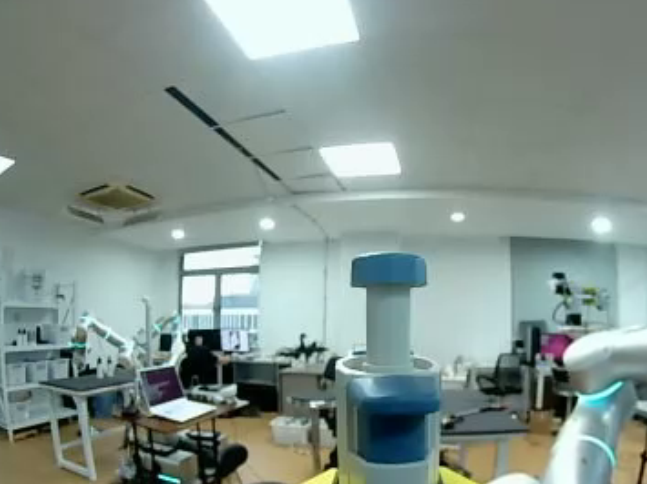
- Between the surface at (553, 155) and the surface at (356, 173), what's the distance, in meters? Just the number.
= 1.73
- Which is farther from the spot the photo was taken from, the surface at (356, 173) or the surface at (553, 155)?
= surface at (356, 173)
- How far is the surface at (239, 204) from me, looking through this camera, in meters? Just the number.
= 4.29
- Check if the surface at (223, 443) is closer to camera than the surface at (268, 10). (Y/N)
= N
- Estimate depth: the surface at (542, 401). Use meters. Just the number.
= 3.94
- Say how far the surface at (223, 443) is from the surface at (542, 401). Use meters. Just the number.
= 3.79
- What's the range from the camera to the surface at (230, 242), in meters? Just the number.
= 5.89
